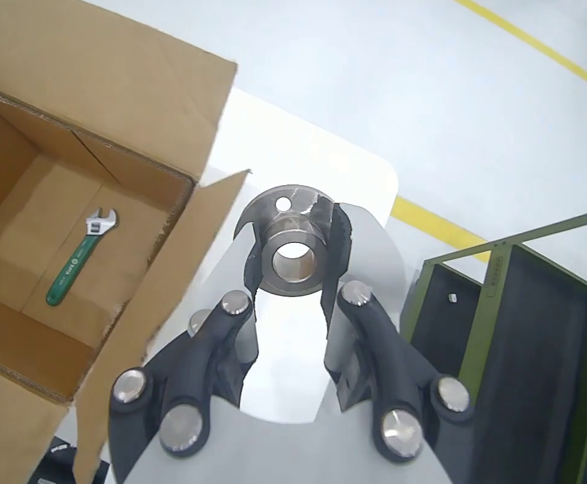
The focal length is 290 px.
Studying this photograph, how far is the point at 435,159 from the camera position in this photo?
4.448 feet

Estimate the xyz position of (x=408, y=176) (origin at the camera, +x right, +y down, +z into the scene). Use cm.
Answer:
(51.7, -29.8, 130.1)

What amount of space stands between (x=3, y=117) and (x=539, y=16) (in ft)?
10.061

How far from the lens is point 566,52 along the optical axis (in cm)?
180.9

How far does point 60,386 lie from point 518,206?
1760 mm

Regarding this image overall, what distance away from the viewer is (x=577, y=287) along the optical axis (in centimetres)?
73.6

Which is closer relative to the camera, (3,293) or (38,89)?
(38,89)

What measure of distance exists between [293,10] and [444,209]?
1297mm

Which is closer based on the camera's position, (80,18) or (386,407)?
(386,407)

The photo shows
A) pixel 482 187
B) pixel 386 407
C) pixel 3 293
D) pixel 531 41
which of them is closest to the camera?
pixel 386 407

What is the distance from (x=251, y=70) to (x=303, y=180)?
3.553 ft

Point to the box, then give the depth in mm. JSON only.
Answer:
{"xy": [103, 72], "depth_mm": 283}

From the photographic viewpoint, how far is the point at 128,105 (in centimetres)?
29.0

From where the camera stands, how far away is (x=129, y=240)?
432mm

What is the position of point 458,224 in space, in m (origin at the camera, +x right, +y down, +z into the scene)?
(0.737, -0.076, 1.279)

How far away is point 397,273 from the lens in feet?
0.313

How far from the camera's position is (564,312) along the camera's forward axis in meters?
0.712

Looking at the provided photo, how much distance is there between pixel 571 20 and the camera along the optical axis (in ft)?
6.354

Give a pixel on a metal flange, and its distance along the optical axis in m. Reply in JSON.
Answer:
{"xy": [280, 207], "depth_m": 0.127}
